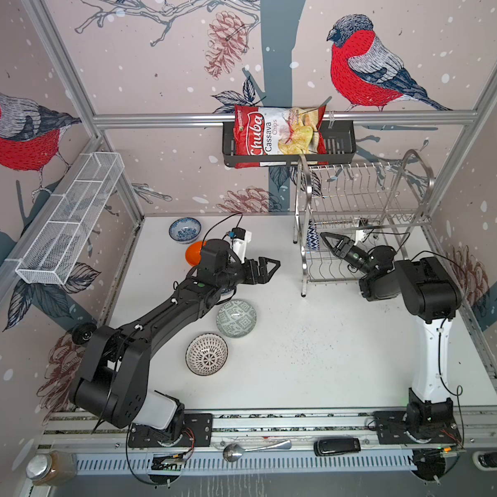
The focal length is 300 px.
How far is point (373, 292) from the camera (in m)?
0.850
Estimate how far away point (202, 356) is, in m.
0.853
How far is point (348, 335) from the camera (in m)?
0.910
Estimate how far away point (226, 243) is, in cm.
70.7
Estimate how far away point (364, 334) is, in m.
0.917
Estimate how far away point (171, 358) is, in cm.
83.3
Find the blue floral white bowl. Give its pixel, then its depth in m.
(185, 230), 1.177 m
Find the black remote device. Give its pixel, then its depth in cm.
(334, 446), 68.8 cm
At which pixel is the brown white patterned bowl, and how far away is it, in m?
(206, 353), 0.860 m
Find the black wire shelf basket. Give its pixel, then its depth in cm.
(336, 155), 96.4 cm
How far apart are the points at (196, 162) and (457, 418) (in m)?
1.104
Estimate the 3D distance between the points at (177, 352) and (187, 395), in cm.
12.4
